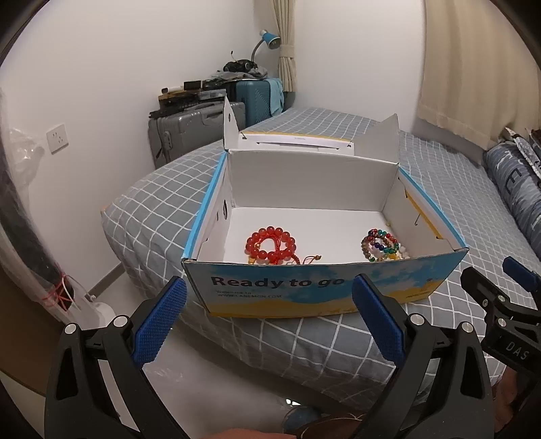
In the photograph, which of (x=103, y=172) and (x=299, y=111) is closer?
(x=103, y=172)

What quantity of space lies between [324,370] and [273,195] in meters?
0.310

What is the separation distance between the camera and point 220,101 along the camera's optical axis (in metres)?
0.892

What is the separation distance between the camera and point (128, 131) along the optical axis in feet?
2.272

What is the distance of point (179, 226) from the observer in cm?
35.8

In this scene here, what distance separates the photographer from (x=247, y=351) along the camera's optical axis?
0.973 feet

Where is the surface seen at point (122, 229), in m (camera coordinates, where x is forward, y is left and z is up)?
(0.375, 0.321, -0.016)

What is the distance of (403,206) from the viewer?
1.092 feet

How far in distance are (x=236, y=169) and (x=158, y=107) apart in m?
0.766

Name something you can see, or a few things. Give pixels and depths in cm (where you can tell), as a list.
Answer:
- multicoloured bead bracelet (380,245)
- wall socket (57,138)
- red bead bracelet (270,245)
- floor strip (203,371): 61.1 cm
- blue lamp (268,39)

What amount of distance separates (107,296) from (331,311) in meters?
1.077

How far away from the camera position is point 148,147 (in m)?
0.814

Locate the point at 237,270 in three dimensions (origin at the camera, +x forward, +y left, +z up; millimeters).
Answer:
(167, 26, -40)

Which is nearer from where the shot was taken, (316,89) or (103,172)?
(103,172)

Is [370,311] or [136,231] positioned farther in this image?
[136,231]

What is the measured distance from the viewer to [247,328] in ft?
0.850

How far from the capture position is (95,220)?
683mm

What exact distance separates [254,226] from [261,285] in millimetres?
190
